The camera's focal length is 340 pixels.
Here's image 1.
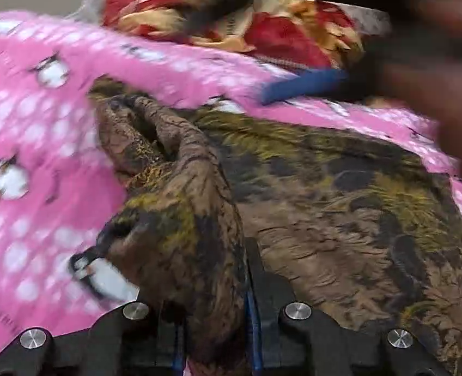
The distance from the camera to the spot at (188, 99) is 32.6 centimetres.
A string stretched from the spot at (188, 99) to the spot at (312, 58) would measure 57.6 centimetres.
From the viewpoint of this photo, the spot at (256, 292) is 9.5 centimetres away.
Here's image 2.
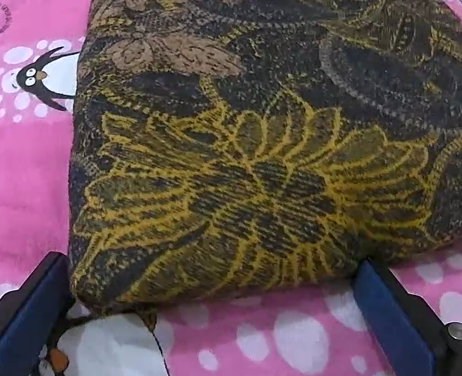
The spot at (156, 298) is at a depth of 8.2 centimetres.
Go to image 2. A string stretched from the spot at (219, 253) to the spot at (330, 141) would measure 4.9 centimetres.
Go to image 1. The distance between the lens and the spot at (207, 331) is 9.0 centimetres.
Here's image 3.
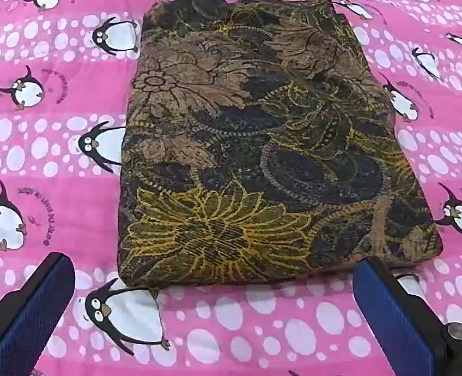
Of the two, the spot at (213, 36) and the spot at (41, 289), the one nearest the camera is the spot at (41, 289).
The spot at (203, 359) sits 18.1 centimetres from the camera.
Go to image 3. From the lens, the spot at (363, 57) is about 31.2 centimetres away.
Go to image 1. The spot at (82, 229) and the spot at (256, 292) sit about 15.1 centimetres from each other.
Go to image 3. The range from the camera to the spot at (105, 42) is 31.3 centimetres.
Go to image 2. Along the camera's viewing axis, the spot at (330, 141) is 10.1 centimetres out.
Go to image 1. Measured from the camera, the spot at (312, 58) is 78.7 centimetres away.
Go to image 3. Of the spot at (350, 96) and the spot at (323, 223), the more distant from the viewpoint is the spot at (350, 96).
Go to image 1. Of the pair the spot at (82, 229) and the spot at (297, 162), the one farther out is the spot at (297, 162).
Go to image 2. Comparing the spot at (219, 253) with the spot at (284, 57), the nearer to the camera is the spot at (219, 253).
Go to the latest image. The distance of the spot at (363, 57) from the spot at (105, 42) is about 27.3 centimetres.
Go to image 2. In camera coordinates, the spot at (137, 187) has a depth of 8.9 centimetres.
